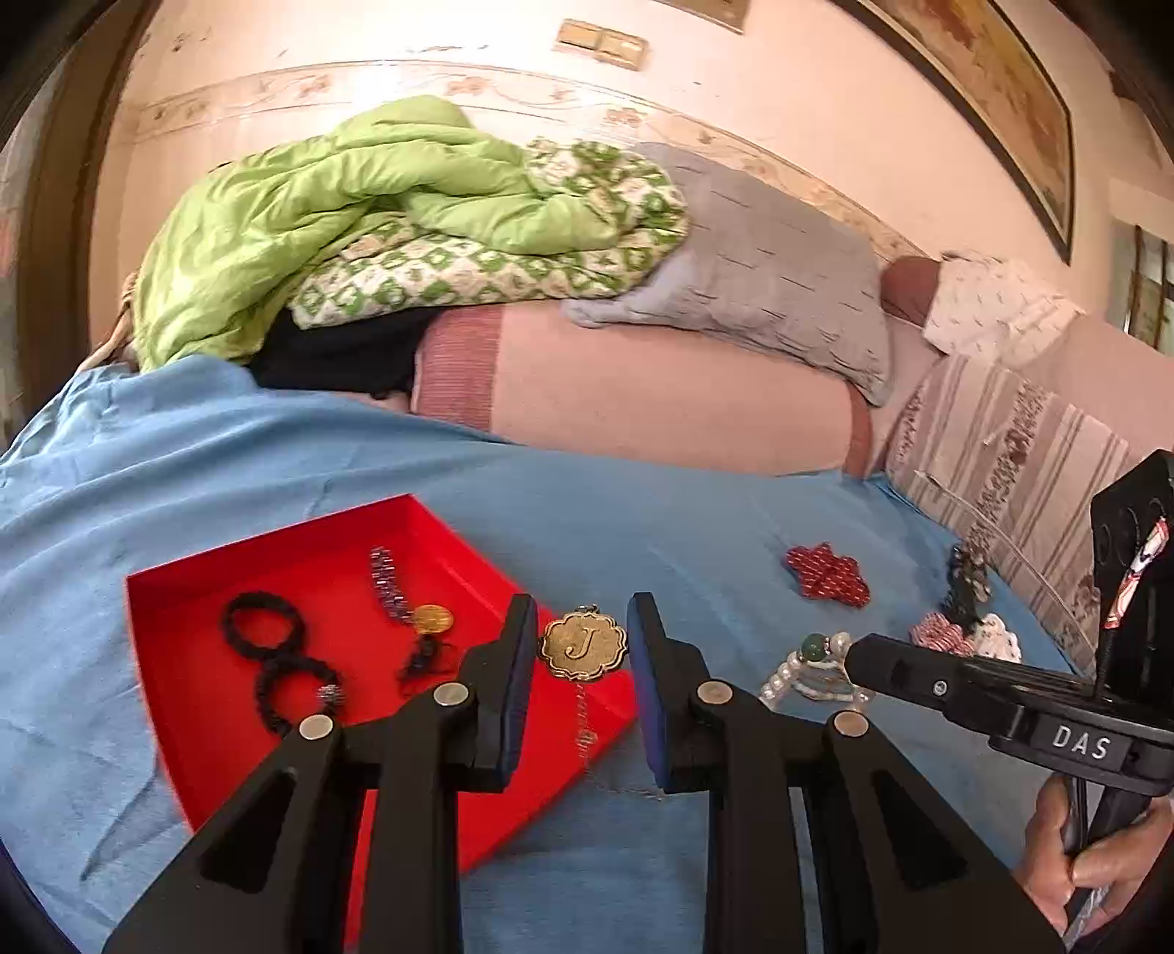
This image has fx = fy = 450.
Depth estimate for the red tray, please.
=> approx. 329 millimeters
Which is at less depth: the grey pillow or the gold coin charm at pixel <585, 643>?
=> the gold coin charm
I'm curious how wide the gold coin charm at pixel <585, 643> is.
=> approx. 21 millimeters
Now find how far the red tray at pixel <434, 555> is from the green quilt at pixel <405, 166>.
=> approx. 489 millimeters
